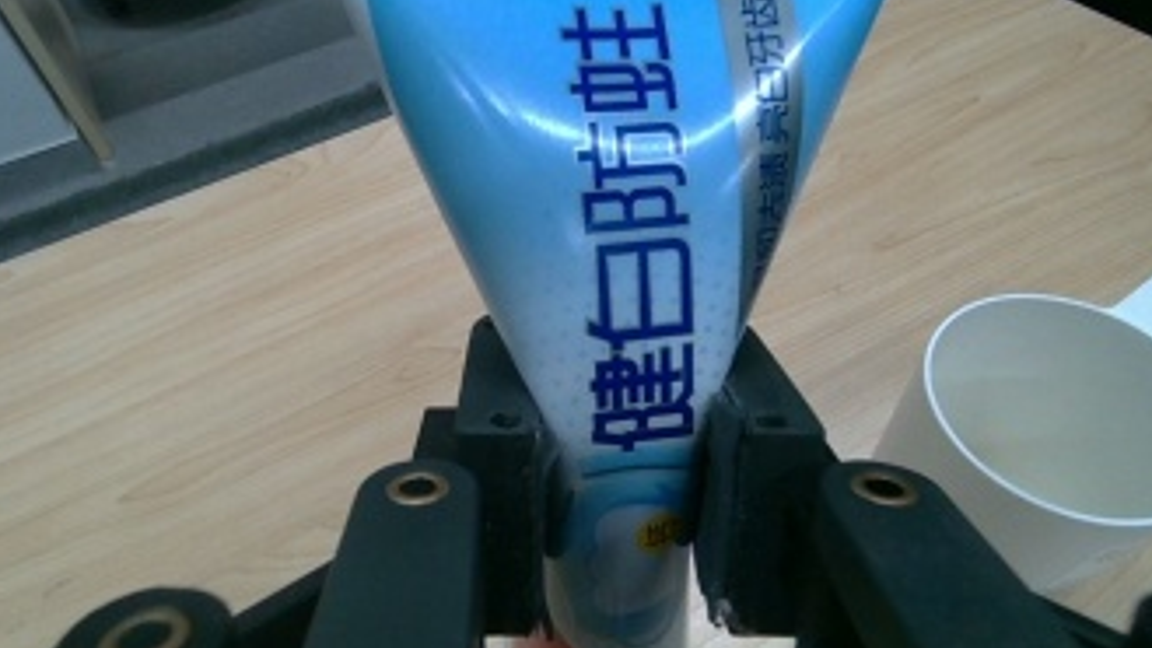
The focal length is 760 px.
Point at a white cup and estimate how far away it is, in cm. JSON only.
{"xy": [1055, 422], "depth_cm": 25.6}
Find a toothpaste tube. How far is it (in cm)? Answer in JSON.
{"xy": [618, 43], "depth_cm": 7.4}
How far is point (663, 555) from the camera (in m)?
0.090
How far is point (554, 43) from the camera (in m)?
0.074
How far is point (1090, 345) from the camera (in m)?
0.233
